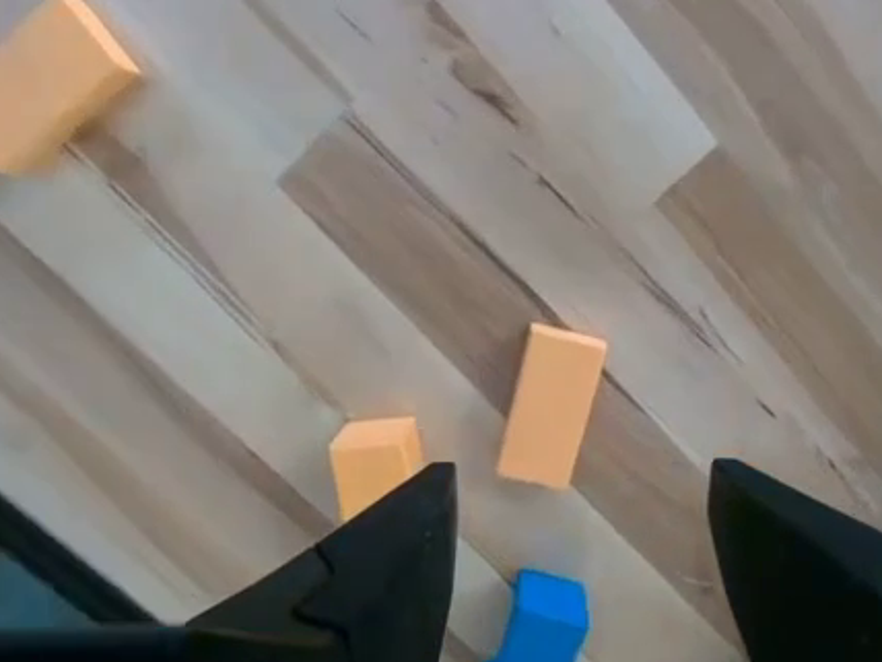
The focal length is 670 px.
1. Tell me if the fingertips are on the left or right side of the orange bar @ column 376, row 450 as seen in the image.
right
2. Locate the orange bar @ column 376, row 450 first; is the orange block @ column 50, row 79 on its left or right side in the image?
left
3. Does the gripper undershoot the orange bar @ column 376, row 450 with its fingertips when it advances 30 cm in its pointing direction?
No
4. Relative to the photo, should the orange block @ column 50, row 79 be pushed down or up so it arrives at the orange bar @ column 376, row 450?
down
